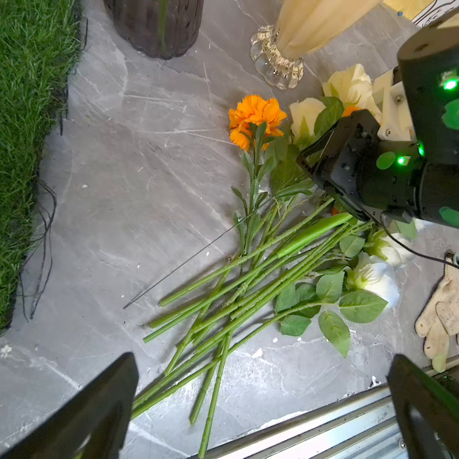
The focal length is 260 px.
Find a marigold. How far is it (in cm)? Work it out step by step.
Location: (257, 119)
Edges: (229, 130), (280, 109)
Size in pixels = √((280 - 229)² + (130 - 109)²) = 55 px
Actual size ≈ 6.9 cm
Distance = focal length × actual size / size in pixels = 260 × 6.9 / 55 = 32.6 cm
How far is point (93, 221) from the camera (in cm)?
25.2
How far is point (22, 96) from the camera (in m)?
0.23
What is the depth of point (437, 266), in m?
0.52
